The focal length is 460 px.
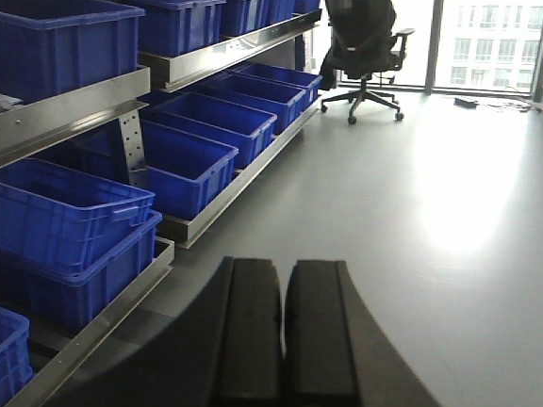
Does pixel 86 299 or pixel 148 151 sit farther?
pixel 148 151

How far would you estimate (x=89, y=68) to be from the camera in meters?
0.976

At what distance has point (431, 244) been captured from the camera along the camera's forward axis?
76.13 inches

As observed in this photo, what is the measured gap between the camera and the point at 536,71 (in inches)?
156.95

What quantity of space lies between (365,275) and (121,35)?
46.66 inches

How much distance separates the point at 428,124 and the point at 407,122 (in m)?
0.142

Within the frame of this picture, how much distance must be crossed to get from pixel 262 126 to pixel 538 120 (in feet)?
8.174

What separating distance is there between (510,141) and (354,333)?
10.716 ft

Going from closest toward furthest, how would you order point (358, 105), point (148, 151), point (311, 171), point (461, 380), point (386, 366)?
point (386, 366) → point (461, 380) → point (148, 151) → point (311, 171) → point (358, 105)

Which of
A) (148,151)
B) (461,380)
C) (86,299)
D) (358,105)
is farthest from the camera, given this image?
(358,105)

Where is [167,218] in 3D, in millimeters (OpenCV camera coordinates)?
(-353, 49, 1584)

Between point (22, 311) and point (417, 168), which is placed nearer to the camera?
point (22, 311)

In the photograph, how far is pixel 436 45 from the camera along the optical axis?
4.113 m

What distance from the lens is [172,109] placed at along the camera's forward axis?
2168 mm

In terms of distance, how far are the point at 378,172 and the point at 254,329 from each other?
257.7 cm

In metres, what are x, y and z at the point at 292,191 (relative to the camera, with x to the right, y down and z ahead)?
(0.110, -0.062, 2.397)

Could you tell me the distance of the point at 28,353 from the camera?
3.215ft

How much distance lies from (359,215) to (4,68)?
5.269 feet

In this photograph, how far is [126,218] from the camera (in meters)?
1.130

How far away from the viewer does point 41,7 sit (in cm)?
107.7

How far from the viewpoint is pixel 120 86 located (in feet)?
3.507

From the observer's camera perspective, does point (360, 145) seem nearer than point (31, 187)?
No

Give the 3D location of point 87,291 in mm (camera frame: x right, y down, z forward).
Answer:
(-417, 199, 1068)
